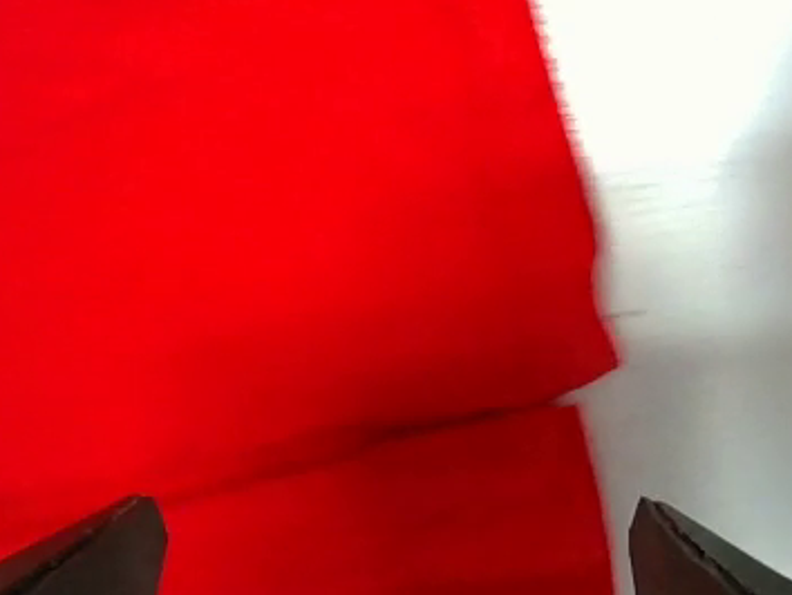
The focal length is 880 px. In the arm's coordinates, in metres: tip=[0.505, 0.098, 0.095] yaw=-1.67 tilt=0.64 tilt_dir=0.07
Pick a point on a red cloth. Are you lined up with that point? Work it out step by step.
Red cloth: at (186, 206)
Going straight down, the gripper lands at: (446, 411)
Gap right in the image ≈ -0.063 m
Gap up in the image ≈ 0.050 m
Image right, in the arm's axes = (cos(yaw), sin(yaw)) = (cos(-1.67), sin(-1.67)) = (-0.099, -0.995)
Image up, in the arm's axes = (-sin(yaw), cos(yaw)) = (0.995, -0.099)
Move = gap right × image right + gap up × image up = -0.063 × (-0.099, -0.995) + 0.050 × (0.995, -0.099) = (0.056, 0.058) m
Target = tip + move = (0.505, 0.098) + (0.056, 0.058) = (0.561, 0.156) m
Length of the move = √(0.056² + 0.058²) = 0.081 m
Lined up (within 0.02 m)? 0.081 ≥ 0.02, so no
